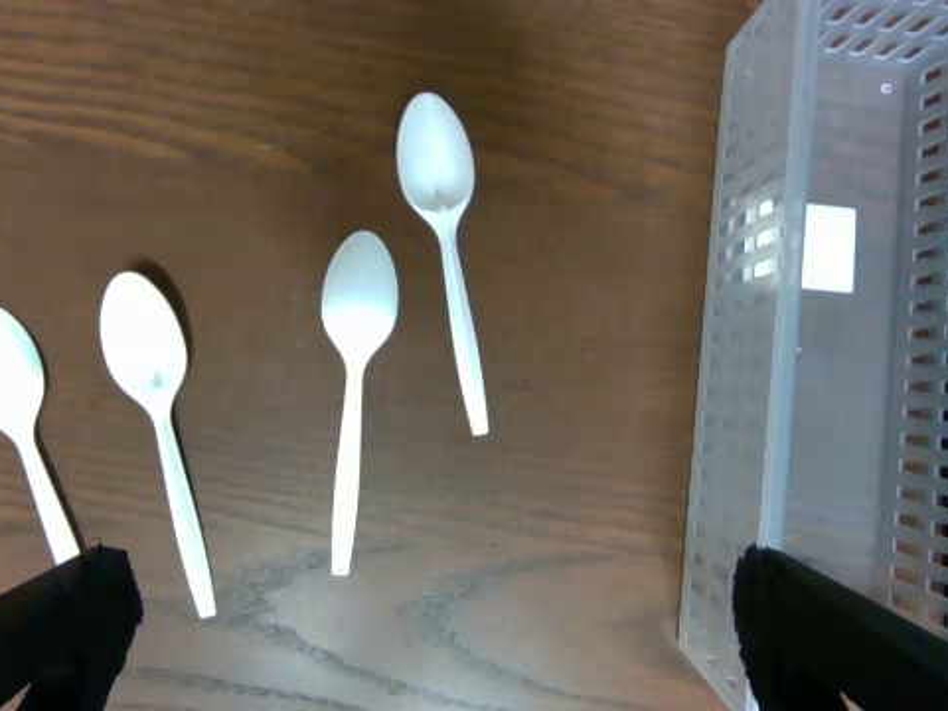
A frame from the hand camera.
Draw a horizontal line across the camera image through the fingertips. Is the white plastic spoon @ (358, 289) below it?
No.
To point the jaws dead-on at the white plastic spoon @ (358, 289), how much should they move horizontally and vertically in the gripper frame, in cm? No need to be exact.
The alignment correction needed for the white plastic spoon @ (358, 289) in the tool frame is 3 centimeters to the left and 4 centimeters down.
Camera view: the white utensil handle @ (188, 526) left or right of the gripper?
I'd say left.
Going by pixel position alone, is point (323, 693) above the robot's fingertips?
No.
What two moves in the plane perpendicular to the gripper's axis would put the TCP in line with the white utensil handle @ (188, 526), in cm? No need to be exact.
Shift 11 centimeters to the left and 14 centimeters down.
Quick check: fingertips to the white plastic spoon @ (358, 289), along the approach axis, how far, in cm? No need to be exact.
The white plastic spoon @ (358, 289): 23 centimeters.
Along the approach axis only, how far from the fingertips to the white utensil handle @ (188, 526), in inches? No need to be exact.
That'd be 7 inches.
